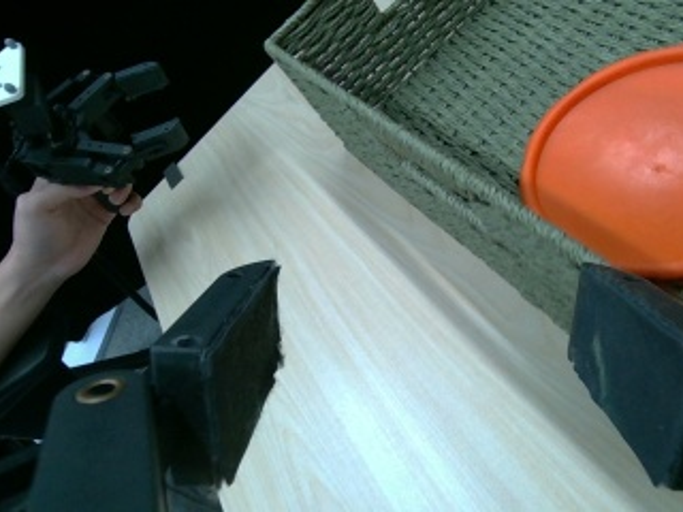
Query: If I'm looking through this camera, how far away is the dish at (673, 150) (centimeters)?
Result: It's 24.0 centimeters away.
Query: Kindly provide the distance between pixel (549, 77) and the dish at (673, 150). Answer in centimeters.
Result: roughly 12.1 centimeters
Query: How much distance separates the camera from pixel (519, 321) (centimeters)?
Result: That's 26.7 centimeters.
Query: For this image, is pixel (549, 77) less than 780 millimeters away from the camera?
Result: Yes
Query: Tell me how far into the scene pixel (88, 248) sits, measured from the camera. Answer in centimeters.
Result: I'd estimate 49.3 centimeters.
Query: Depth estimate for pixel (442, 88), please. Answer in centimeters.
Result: Approximately 38.7 centimeters.
